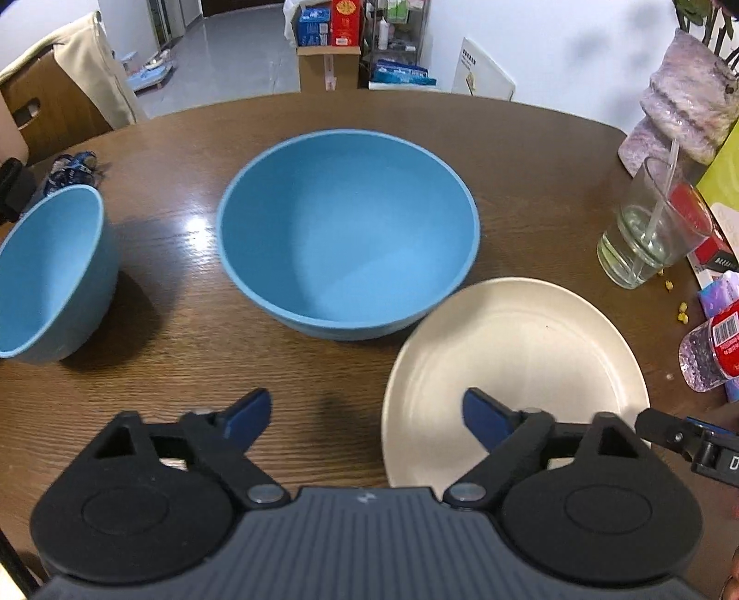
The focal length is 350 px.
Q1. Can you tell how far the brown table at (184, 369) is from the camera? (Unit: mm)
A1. approx. 211 millimeters

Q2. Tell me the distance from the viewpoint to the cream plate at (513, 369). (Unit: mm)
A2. approx. 218 millimeters

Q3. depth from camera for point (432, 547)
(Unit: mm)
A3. approx. 46 millimeters

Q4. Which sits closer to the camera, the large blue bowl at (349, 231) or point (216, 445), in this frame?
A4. point (216, 445)

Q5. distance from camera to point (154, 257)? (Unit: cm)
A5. approx. 25.0 centimeters

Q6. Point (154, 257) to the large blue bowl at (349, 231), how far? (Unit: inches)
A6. approx. 6.6 inches

